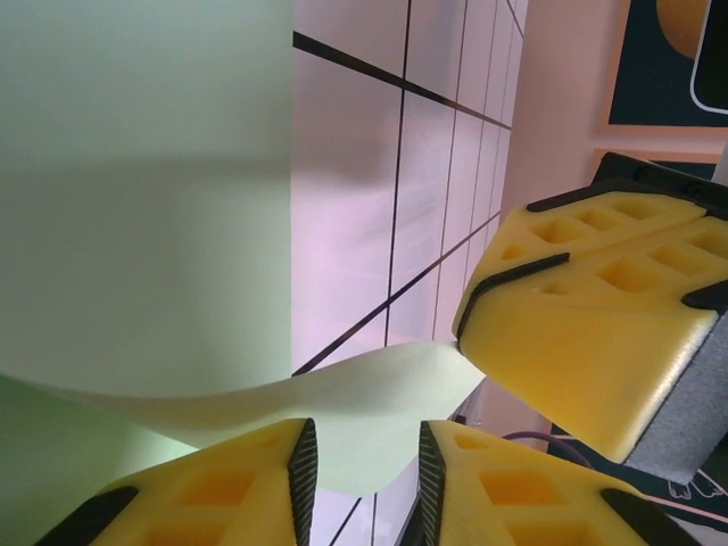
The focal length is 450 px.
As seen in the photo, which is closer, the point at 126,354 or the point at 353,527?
the point at 126,354

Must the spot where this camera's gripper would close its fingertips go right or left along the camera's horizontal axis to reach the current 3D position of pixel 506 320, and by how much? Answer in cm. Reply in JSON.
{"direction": "right", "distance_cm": 2.6}

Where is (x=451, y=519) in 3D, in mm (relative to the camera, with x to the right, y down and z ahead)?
(14, 38, 70)

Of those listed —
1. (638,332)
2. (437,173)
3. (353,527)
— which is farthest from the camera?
(437,173)

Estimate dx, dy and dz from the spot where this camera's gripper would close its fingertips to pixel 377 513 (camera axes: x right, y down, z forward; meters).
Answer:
(0.008, 0.109, 0.175)

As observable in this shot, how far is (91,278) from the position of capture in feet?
0.250

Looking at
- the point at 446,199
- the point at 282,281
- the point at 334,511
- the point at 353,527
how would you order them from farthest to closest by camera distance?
1. the point at 446,199
2. the point at 353,527
3. the point at 334,511
4. the point at 282,281

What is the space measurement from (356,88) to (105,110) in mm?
98

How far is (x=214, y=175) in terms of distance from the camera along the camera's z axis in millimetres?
99

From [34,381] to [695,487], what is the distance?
746 mm

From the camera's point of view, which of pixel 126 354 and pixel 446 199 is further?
pixel 446 199

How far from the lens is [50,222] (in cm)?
6.9

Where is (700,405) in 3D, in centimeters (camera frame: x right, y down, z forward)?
(6.6, 2.5, 8.7)

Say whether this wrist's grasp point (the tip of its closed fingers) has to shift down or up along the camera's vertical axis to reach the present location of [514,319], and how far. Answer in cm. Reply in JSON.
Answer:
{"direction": "up", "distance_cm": 2.6}

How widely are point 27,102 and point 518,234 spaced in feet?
0.306

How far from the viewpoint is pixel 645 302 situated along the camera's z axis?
0.257ft

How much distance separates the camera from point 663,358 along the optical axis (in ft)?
0.251

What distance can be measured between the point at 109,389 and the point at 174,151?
0.047 meters

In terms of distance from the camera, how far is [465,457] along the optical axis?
0.073 m

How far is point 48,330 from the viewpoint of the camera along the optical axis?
7.1 centimetres

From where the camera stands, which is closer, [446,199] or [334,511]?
[334,511]

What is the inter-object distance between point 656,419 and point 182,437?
0.097m

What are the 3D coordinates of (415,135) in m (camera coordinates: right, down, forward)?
(0.026, -0.068, 0.220)

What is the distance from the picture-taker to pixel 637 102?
0.545 metres

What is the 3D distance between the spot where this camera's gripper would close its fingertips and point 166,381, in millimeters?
45

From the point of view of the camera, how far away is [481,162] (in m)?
0.394
